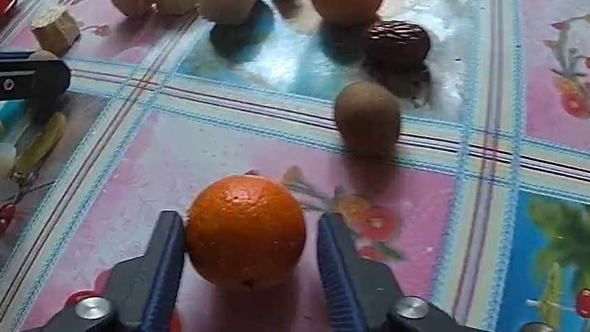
Find the true width of the orange. -> approx. 3.3 centimetres
